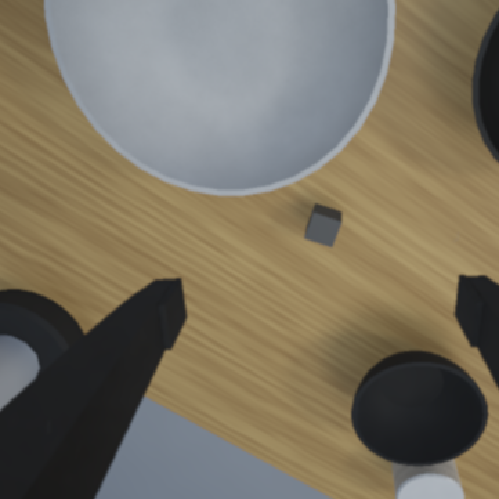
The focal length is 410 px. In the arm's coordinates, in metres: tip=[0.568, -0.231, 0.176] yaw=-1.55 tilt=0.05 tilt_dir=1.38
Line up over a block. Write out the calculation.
Block: at (324, 226)
Where the gripper would land: (328, 186)
Gap right in the image ≈ -0.002 m
Gap up in the image ≈ -0.019 m
Image right, in the arm's axes = (cos(yaw), sin(yaw)) = (cos(-1.55), sin(-1.55)) = (0.021, -1.000)
Image up, in the arm's axes = (-sin(yaw), cos(yaw)) = (1.000, 0.021)
Move = gap right · image right + gap up · image up = -0.002 · (0.021, -1.000) + (-0.019) · (1.000, 0.021) = (-0.019, 0.002) m
Target = tip + move = (0.568, -0.231) + (-0.019, 0.002) = (0.549, -0.229) m
Distance to move = √((-0.019)² + 0.002²) = 0.019 m
Lined up before moving (within 0.02 m)? 0.019 < 0.02, so yes
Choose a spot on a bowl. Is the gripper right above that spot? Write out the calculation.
Bowl: at (220, 21)
Where the gripper would land: (328, 186)
Gap right in the image ≈ -0.057 m
Gap up in the image ≈ 0.094 m
Image right, in the arm's axes = (cos(yaw), sin(yaw)) = (cos(-1.55), sin(-1.55)) = (0.021, -1.000)
Image up, in the arm's axes = (-sin(yaw), cos(yaw)) = (1.000, 0.021)
Move = gap right · image right + gap up · image up = -0.057 · (0.021, -1.000) + 0.094 · (1.000, 0.021) = (0.093, 0.059) m
Target = tip + move = (0.568, -0.231) + (0.093, 0.059) = (0.661, -0.172) m
Distance to move = √(0.093² + 0.059²) = 0.110 m
Lined up (within 0.02 m)? 0.110 ≥ 0.02, so no
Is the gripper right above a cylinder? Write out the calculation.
Cylinder: at (427, 490)
Where the gripper would land: (328, 186)
Gap right in the image ≈ 0.069 m
Gap up in the image ≈ -0.216 m
Image right, in the arm's axes = (cos(yaw), sin(yaw)) = (cos(-1.55), sin(-1.55)) = (0.021, -1.000)
Image up, in the arm's axes = (-sin(yaw), cos(yaw)) = (1.000, 0.021)
Move = gap right · image right + gap up · image up = 0.069 · (0.021, -1.000) + (-0.216) · (1.000, 0.021) = (-0.215, -0.074) m
Target = tip + move = (0.568, -0.231) + (-0.215, -0.074) = (0.353, -0.305) m
Distance to move = √((-0.215)² + (-0.074)²) = 0.227 m
Lined up (within 0.02 m)? 0.227 ≥ 0.02, so no
